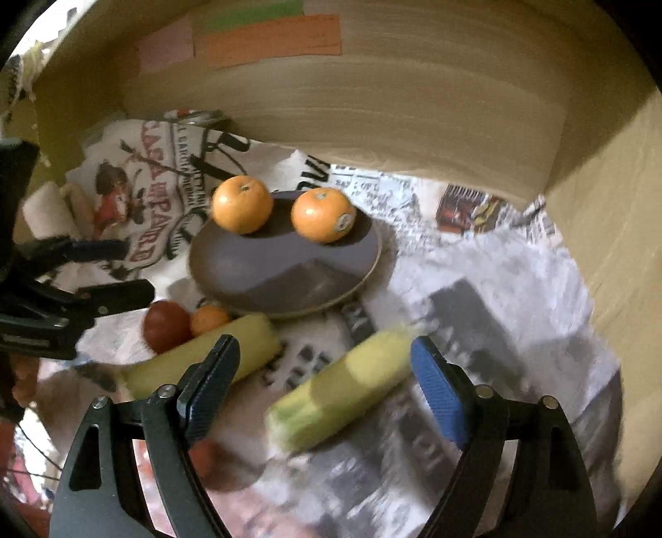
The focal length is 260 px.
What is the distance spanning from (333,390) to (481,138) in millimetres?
337

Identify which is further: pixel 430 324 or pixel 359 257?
pixel 359 257

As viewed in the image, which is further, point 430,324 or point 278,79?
point 278,79

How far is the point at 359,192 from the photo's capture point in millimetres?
347

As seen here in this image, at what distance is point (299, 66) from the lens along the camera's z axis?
255mm

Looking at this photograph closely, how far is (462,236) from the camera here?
0.29m

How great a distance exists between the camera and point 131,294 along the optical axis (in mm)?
118

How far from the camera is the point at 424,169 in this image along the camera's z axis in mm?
315

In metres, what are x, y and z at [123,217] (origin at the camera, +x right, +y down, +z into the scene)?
(-0.313, -0.088, 0.303)

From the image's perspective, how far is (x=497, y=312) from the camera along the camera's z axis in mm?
198

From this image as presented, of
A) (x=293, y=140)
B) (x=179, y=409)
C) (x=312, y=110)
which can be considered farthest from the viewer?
(x=293, y=140)

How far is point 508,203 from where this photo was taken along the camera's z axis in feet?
0.96

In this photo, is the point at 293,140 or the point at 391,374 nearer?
the point at 391,374

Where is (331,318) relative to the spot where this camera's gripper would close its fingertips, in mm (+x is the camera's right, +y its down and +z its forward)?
(5, -1, 72)

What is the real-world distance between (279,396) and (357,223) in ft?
0.62

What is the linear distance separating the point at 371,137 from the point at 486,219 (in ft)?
0.66

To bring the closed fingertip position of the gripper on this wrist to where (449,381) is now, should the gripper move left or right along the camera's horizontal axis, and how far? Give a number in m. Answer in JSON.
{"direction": "right", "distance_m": 0.041}

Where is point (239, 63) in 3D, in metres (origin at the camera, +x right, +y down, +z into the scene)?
(-0.121, -0.304, 0.260)

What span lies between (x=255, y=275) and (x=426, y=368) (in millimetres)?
180

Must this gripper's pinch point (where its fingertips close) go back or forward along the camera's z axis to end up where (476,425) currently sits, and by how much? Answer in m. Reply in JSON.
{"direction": "back", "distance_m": 0.074}

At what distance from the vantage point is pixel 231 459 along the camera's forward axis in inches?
4.76

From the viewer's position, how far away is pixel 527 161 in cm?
24.1

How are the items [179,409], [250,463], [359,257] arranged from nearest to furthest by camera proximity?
[179,409] → [250,463] → [359,257]

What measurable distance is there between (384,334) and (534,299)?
19.7 centimetres

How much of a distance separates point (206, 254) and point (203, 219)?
96 millimetres

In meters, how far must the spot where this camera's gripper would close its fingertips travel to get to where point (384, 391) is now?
0.05

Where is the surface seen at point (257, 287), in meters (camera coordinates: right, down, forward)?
(-0.059, 0.012, 0.222)
